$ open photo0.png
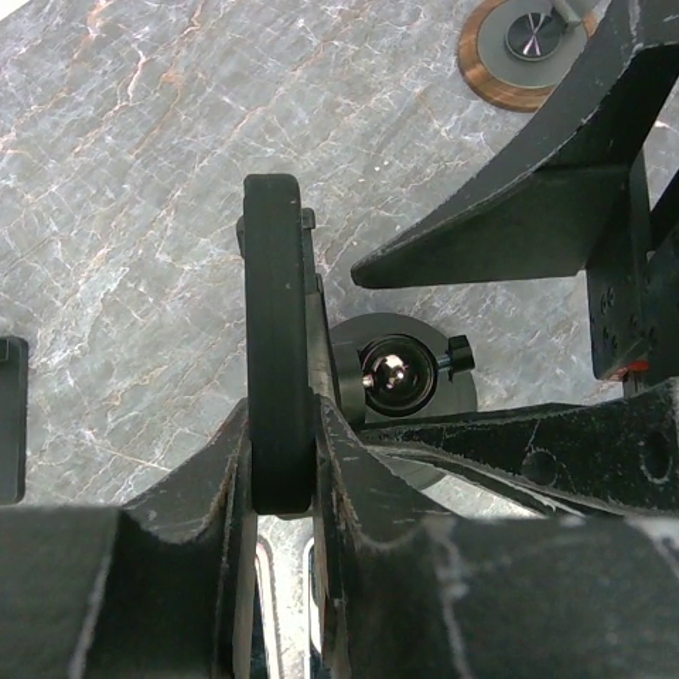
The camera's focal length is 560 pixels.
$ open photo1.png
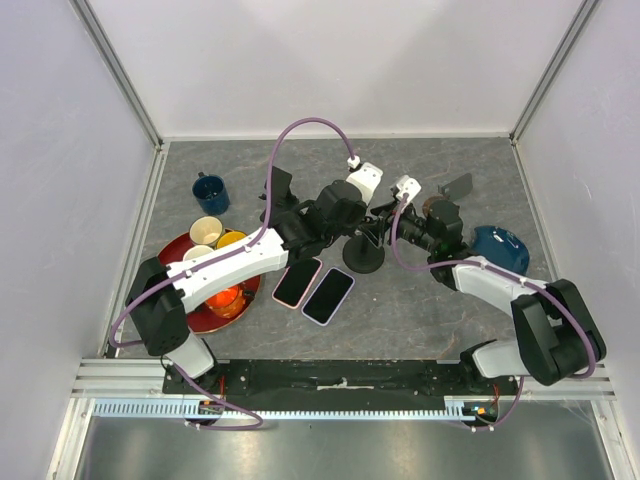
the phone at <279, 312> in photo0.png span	3 inches.
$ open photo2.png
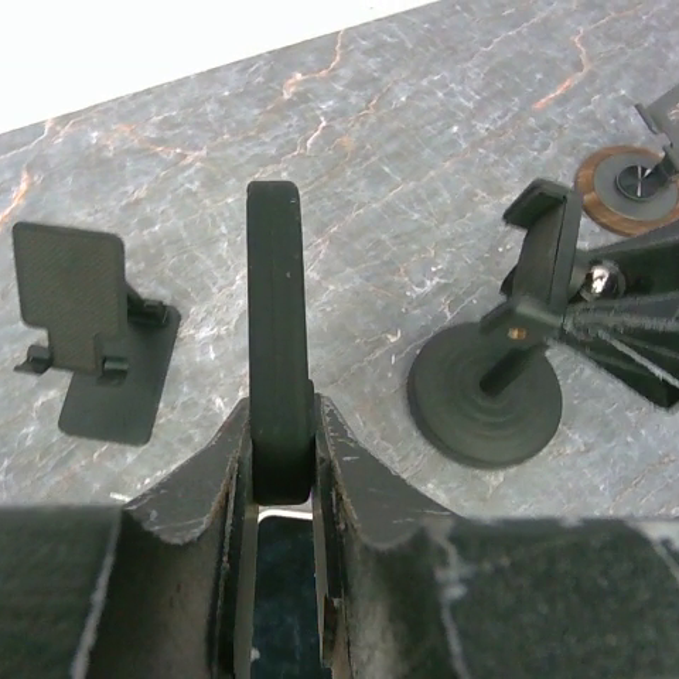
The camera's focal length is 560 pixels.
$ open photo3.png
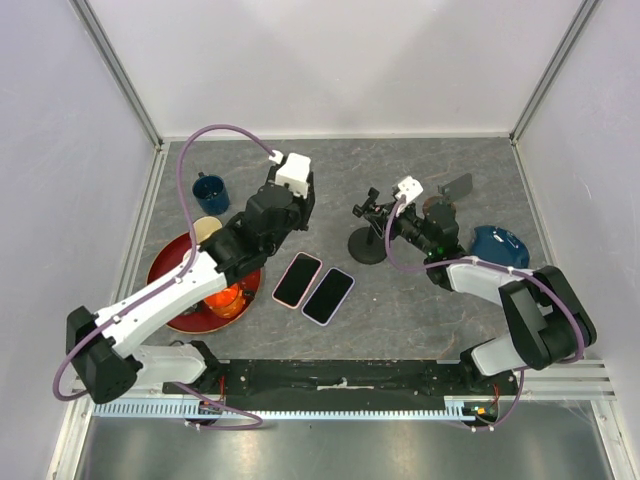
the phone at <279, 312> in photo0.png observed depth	4 inches.
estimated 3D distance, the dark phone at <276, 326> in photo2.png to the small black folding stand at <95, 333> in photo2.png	10 inches.
